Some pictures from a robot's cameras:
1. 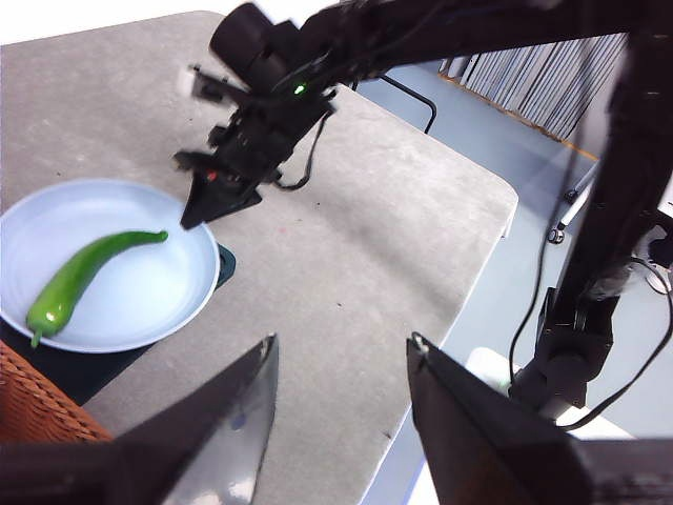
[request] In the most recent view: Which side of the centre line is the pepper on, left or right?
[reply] left
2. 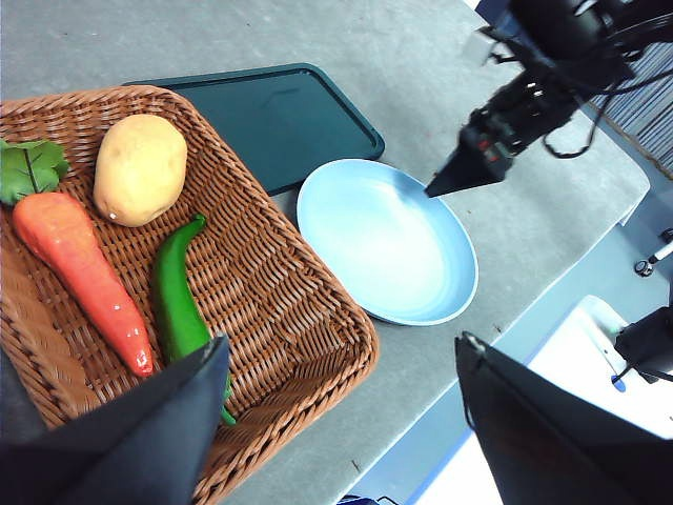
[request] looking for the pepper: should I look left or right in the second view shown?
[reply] left
